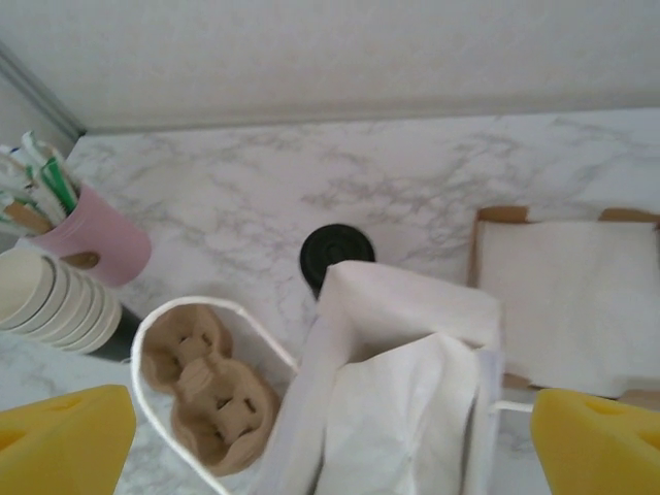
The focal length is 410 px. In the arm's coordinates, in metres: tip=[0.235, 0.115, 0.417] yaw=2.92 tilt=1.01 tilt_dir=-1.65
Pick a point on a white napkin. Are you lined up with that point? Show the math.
White napkin: pixel (402, 402)
Where the gripper would land if it went straight down: (403, 473)
Error right in the picture ≈ 0.004 m
Error up in the picture ≈ 0.047 m
Picture right, in the arm's axes = (cos(yaw), sin(yaw)) = (cos(2.92), sin(2.92)) = (-0.976, 0.220)
Picture up, in the arm's axes = (-sin(yaw), cos(yaw)) = (-0.220, -0.976)
Move = error right × picture right + error up × picture up = 0.004 × (-0.976, 0.220) + 0.047 × (-0.220, -0.976) = (-0.014, -0.045) m
Target = tip + move = (0.235, 0.115) + (-0.014, -0.045) = (0.221, 0.070) m
Distance to move = √((-0.014)² + (-0.045)²) = 0.047 m
Lined up (within 0.02 m)? 0.047 ≥ 0.02, so no
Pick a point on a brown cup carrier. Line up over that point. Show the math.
Brown cup carrier: pixel (225, 406)
Where the gripper would land if it went straight down: (403, 473)
Error right in the picture ≈ -0.209 m
Error up in the picture ≈ 0.077 m
Picture right, in the arm's axes = (cos(yaw), sin(yaw)) = (cos(2.92), sin(2.92)) = (-0.976, 0.220)
Picture up, in the arm's axes = (-sin(yaw), cos(yaw)) = (-0.220, -0.976)
Move = error right × picture right + error up × picture up = -0.209 × (-0.976, 0.220) + 0.077 × (-0.220, -0.976) = (0.187, -0.121) m
Target = tip + move = (0.235, 0.115) + (0.187, -0.121) = (0.422, -0.006) m
Distance to move = √(0.187² + (-0.121)²) = 0.223 m
Lined up to begin with (within 0.02 m)? 0.223 ≥ 0.02, so no
